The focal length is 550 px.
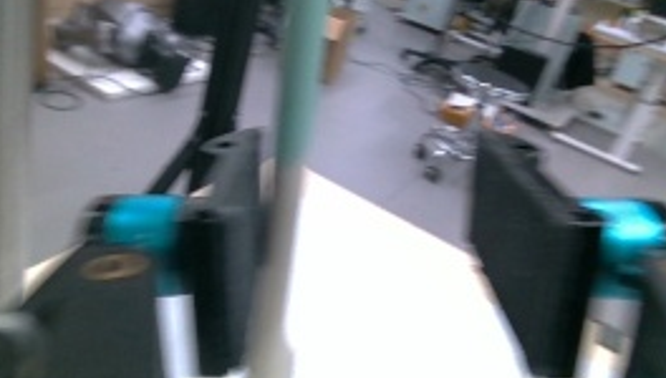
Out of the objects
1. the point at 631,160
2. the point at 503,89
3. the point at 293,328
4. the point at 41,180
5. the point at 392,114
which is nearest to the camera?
the point at 293,328

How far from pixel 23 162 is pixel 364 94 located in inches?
115.83

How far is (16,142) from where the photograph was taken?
0.405 feet

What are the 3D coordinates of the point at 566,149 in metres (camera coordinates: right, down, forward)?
(1.306, -0.223, 3.100)

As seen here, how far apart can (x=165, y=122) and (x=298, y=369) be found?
1.845 m

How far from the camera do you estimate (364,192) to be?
6.718 ft

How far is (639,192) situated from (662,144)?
113.1cm

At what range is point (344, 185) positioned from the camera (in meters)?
2.054

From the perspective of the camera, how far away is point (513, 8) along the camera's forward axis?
354.1cm

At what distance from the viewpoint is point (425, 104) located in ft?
10.320

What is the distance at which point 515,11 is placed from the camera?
353.6 cm

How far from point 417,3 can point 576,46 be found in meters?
1.349

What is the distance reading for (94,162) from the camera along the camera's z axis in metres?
1.745

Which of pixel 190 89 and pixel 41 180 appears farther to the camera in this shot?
pixel 190 89

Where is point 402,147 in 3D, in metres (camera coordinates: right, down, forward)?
(0.316, -0.194, 2.524)

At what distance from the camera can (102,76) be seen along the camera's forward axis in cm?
223.0

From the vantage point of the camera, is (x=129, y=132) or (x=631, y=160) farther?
(x=631, y=160)
